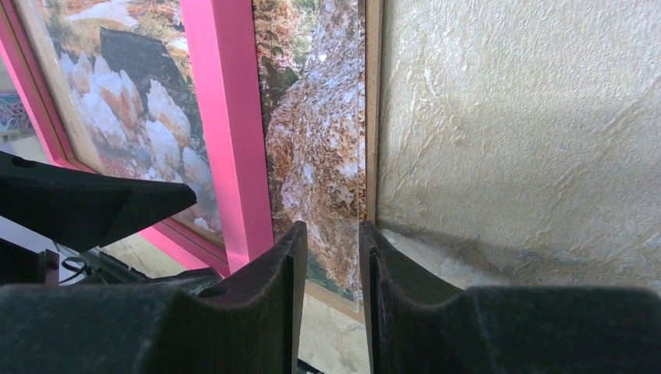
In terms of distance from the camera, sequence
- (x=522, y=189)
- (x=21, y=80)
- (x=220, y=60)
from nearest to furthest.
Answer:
(x=522, y=189) < (x=220, y=60) < (x=21, y=80)

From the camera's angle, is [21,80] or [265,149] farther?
[21,80]

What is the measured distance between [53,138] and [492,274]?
42.8 centimetres

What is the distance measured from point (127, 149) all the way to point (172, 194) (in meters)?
0.11

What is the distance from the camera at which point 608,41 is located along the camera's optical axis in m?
0.09

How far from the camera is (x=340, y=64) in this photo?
129 millimetres

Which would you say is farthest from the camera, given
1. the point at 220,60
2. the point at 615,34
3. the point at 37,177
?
the point at 37,177

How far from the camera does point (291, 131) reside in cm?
15.8

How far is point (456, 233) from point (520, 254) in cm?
2.3

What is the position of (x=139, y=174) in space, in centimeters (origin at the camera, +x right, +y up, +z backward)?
(-16.6, 1.6, -28.2)

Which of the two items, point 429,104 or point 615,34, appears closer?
point 615,34

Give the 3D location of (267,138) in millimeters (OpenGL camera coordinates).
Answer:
(-34, 27, -168)

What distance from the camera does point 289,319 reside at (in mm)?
92

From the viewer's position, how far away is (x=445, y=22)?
0.10 meters

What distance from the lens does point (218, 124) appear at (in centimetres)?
15.5

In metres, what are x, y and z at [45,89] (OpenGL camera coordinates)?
(-0.288, 0.102, -0.330)

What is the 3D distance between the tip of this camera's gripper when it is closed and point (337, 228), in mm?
15

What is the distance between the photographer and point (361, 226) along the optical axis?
14.1cm

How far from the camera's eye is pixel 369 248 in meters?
0.11

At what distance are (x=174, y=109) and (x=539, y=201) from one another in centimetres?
20.1

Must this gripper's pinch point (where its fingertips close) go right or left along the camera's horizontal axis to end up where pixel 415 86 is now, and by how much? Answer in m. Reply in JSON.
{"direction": "right", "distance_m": 0.029}

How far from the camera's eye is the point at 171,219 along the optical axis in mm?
270

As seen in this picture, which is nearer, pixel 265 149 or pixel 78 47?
pixel 265 149

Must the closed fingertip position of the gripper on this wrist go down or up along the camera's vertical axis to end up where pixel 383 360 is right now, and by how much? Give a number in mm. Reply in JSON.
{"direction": "down", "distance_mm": 24}

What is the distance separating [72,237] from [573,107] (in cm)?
24.0

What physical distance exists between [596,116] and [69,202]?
225mm

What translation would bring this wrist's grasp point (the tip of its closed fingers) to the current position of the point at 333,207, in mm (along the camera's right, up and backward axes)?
(0, 8, -12)
